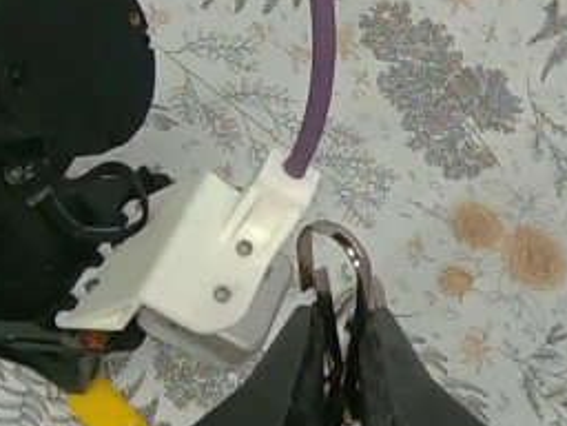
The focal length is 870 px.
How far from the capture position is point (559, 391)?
48.0 cm

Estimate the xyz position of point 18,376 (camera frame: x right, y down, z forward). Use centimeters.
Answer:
(-12.9, 8.0, 43.6)

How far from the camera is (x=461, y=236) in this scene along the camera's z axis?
505mm

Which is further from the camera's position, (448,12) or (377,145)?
(448,12)

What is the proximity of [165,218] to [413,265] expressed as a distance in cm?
22.3

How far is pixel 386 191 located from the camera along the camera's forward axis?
0.508m

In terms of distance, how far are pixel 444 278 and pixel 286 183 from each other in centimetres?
22.9

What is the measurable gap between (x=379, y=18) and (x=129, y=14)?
31.9cm

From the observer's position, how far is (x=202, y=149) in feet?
1.634

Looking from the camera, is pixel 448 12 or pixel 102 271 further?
pixel 448 12

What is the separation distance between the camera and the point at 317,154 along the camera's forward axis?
0.511 m

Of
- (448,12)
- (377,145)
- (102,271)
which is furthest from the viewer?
(448,12)

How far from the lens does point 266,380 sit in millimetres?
106

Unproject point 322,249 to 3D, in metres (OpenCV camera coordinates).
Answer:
(0.022, 0.020, 0.486)

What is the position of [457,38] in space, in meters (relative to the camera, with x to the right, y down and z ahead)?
(0.114, -0.113, 0.558)

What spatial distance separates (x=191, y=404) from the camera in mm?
444

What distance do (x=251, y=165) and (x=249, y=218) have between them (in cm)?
20.5

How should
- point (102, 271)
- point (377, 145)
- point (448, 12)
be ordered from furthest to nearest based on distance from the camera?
point (448, 12), point (377, 145), point (102, 271)

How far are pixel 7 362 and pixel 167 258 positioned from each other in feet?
0.612

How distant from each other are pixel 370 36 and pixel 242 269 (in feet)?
0.968

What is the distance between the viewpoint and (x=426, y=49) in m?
0.551

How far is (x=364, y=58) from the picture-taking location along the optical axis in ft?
1.770
